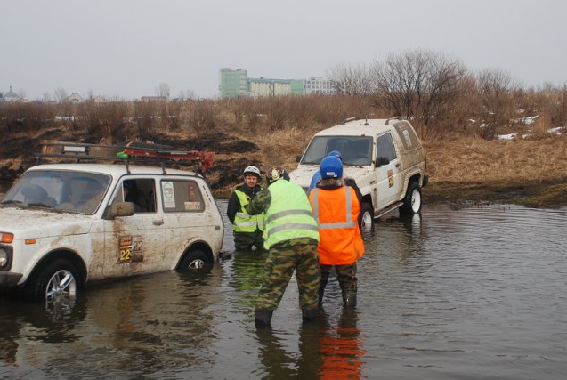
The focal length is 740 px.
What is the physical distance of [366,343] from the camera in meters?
7.29

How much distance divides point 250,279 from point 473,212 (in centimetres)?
894

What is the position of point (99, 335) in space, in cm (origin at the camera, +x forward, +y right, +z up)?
(734, -183, -145)

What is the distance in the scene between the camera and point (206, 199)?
10.6 meters

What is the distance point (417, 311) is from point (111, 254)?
12.1ft

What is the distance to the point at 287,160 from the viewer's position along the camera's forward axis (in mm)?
26434

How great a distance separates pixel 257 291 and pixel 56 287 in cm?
259

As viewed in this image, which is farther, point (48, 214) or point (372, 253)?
point (372, 253)

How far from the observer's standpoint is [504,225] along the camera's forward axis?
15.4 meters

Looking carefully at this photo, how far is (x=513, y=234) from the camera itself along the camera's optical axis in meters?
14.2

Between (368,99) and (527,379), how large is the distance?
27946mm

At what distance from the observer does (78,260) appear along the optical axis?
8.51 meters

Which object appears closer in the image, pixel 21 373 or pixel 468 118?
pixel 21 373

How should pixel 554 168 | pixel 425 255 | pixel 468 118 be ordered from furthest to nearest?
1. pixel 468 118
2. pixel 554 168
3. pixel 425 255

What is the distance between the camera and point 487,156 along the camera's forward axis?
1018 inches

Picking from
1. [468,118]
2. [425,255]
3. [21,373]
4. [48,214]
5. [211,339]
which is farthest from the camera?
[468,118]

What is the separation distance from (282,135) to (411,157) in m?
12.6

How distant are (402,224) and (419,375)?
9.89 metres

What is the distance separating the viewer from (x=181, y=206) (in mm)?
10165

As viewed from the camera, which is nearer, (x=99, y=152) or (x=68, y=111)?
(x=99, y=152)

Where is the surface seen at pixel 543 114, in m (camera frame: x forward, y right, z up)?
(30.89, 10.85, 3.16)

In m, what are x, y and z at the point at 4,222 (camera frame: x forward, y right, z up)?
(8.09, -3.05, -0.35)

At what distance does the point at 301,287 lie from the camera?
783 centimetres
